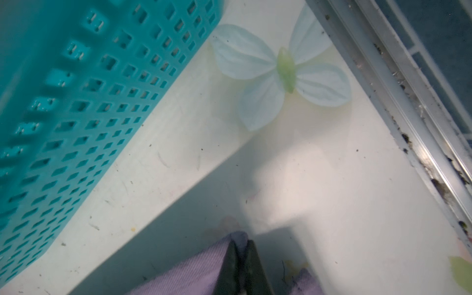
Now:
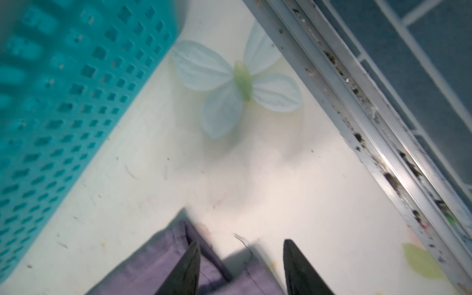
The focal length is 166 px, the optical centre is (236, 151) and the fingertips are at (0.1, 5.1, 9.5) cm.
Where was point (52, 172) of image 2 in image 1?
[94, 156]
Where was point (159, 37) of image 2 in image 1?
[205, 19]
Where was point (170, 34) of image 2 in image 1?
[216, 16]
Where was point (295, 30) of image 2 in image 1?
[345, 16]
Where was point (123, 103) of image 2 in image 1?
[162, 88]
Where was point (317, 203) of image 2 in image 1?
[359, 206]
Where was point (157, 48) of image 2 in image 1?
[201, 30]
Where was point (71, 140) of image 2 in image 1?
[114, 124]
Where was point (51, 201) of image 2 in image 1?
[89, 183]
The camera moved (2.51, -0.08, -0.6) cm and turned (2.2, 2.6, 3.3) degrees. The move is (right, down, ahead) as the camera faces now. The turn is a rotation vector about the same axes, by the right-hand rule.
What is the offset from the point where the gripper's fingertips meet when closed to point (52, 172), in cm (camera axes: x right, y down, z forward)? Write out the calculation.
Same point in image 1: (94, 156)
Lens distortion: small
Without the rotation = (94, 156) rotated by (-2.2, -2.6, -3.3) degrees = (81, 171)
Disparity in x = 81 − 52 = 29 px
Pixels from centre = 81 − 236 = -155 px
Depth = (focal length × move right − pixels from centre × move ahead) / disparity = (166 × 2.51 − (-155) × (-0.6)) / 29 = (416.66 − 93) / 29 = 323.66 / 29 = 11.2 cm
Right of the camera = (x − centre x) × depth / focal length = (52 − 236) × 11.2 / 166 = -12.4 cm
Down from the camera = (y − centre y) × depth / focal length = (172 − 151) × 11.2 / 166 = 1.4 cm
Offset = (right, down, depth) − fingertips = (-12.4, 1.4, 11.2) − (0.1, 5.1, 9.5) = (-12.5, -3.7, 1.7) cm
Would closing now pinch that exact spot? no
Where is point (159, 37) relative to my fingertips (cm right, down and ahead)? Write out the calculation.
Same point in image 1: (205, 19)
Lens distortion: small
Without the rotation = (205, 19) rotated by (-2.2, -2.6, -3.3) degrees = (191, 30)
Disparity in x = 191 − 159 = 32 px
Pixels from centre = 191 − 236 = -45 px
Depth = (focal length × move right − pixels from centre × move ahead) / disparity = (166 × 2.51 − (-45) × (-0.6)) / 32 = (416.66 − 27) / 32 = 389.66 / 32 = 12.2 cm
Right of the camera ≈ -5.7 cm
Down from the camera ≈ -7.8 cm
Offset = (right, down, depth) − fingertips = (-5.7, -7.8, 12.2) − (0.1, 5.1, 9.5) = (-5.8, -12.9, 2.7) cm
Would closing now pinch that exact spot? no
